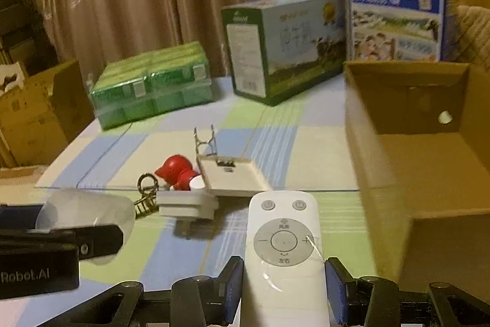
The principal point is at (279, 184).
Can you work out the 3D position of the white plug adapter relative to the camera? Please use x forward, y left, z up and give the numbers in mm.
[348, 108, -19]
What is the position of the white Midea remote in mm, measured from the camera along the axes x forward, y left, z up?
[143, 0, -30]
